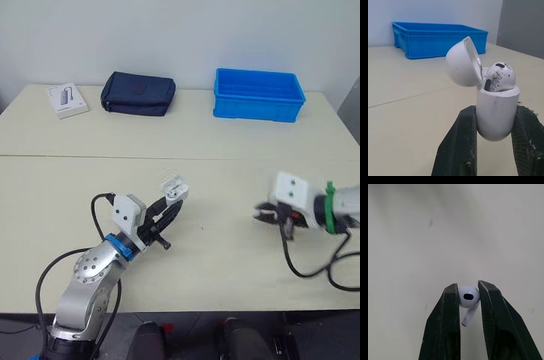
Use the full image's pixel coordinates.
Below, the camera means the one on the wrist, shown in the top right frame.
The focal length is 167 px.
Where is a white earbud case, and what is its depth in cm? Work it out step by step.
Position in the image: (496, 110)
Opposite edges: (462, 40), (510, 132)
Size in the image = sqrt((510 - 462)^2 + (132 - 40)^2) = 104 px
Physical size: about 4.9 cm
Depth = focal length * physical size / size in the image = 167 * 4.9 / 104 = 7.9 cm
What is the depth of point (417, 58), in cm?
48.5
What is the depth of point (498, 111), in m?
0.073
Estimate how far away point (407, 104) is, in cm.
27.2
